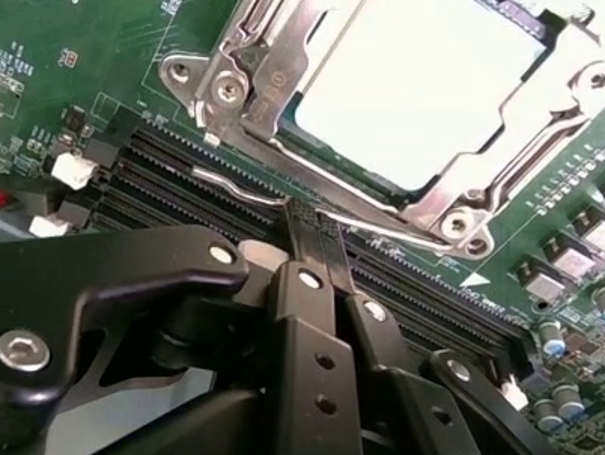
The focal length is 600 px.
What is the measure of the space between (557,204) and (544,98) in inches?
1.38

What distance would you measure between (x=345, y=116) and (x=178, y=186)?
0.049 metres

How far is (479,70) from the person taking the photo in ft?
0.453

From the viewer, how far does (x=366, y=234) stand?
17.3 centimetres

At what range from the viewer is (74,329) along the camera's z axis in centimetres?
7.7

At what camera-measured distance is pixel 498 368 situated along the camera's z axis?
186 mm

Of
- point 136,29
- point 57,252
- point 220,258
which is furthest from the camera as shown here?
point 136,29

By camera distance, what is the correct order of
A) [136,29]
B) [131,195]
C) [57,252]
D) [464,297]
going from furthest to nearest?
[464,297] > [131,195] > [136,29] > [57,252]

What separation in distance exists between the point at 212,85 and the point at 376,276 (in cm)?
7.3

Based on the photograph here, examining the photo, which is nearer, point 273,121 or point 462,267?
point 273,121

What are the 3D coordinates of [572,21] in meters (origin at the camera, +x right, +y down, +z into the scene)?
(0.057, -0.043, 0.134)

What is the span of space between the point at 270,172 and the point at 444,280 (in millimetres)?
63

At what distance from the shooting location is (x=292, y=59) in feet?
0.452

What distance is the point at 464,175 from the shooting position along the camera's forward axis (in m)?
0.154

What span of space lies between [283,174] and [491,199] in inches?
2.15

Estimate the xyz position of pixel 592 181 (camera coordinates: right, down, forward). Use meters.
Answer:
(0.074, -0.012, 0.161)

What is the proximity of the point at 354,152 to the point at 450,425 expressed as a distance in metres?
0.075

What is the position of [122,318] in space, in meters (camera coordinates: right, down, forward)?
(-0.030, 0.015, 0.096)

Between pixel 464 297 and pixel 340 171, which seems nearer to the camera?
pixel 340 171

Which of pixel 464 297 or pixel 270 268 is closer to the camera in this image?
pixel 270 268

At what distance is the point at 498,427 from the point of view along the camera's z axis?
106mm

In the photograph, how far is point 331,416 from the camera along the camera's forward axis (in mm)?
81

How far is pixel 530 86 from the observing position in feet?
0.460
